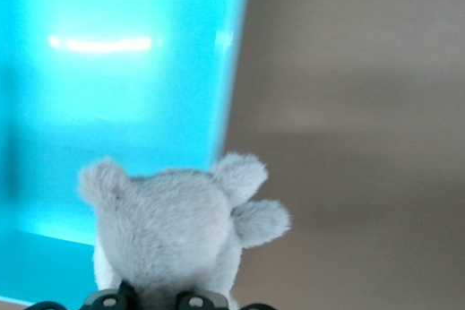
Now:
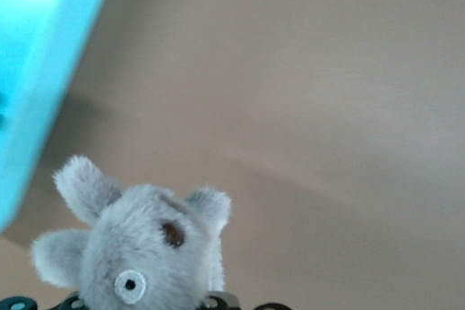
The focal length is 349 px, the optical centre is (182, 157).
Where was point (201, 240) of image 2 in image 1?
moved
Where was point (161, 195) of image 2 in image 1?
moved
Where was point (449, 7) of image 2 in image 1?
out of view
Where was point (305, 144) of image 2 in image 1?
out of view
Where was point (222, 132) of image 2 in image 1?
[404, 98]
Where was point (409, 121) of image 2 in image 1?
out of view
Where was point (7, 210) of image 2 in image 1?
hidden
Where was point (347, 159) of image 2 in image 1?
out of view
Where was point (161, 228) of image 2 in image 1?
moved
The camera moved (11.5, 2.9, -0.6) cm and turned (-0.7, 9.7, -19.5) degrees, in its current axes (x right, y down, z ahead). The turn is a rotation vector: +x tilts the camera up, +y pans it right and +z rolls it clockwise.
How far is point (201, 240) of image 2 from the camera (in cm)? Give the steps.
Same point in image 1: it moved, so can't triangulate
Depth by eye: about 11.7 cm
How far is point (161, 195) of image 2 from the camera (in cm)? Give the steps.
Same point in image 1: it moved, so can't triangulate
Depth by eye: about 12.6 cm
